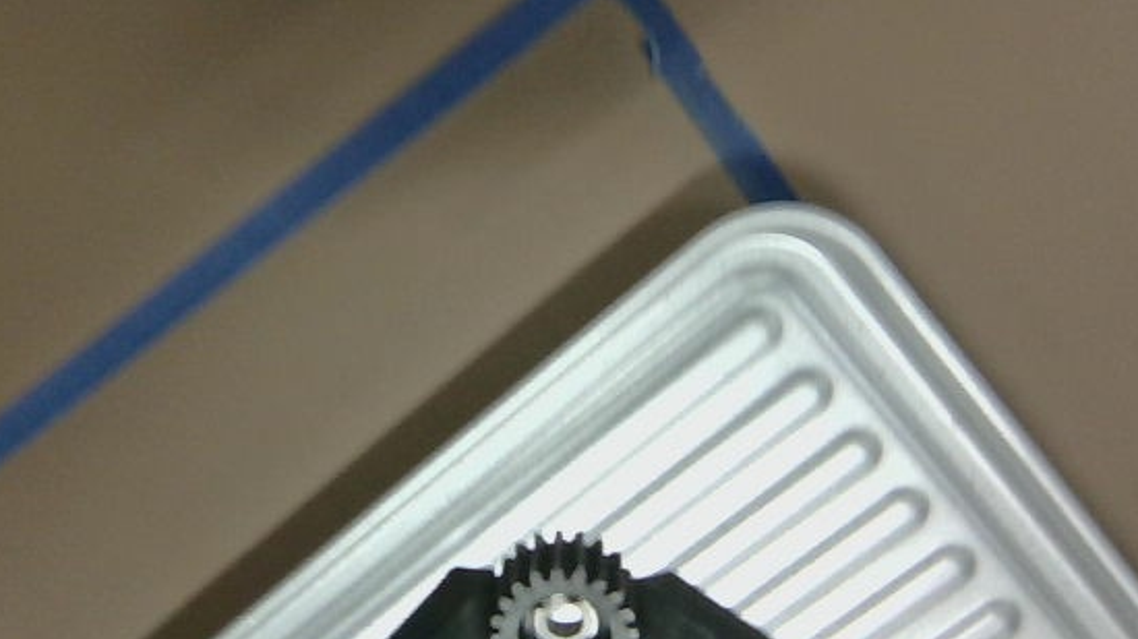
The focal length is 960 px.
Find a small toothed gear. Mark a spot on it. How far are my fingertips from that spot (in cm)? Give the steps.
Where the fingertips would meet: at (559, 609), depth ≈ 16.0 cm
Small toothed gear: at (563, 635), depth ≈ 14.4 cm
Forward = object depth − fingertip depth = 14.4 − 16.0 = -1.6 cm
Right of the fingertips ≈ 0.0 cm
Down from the fingertips ≈ -0.2 cm
Straight-line distance = √(forward² + right² + down²) = √((-1.6)² + 0.0² + (-0.2)²) = 1.6 cm
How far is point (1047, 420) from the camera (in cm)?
23.2
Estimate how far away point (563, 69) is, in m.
0.219
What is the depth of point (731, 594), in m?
0.243
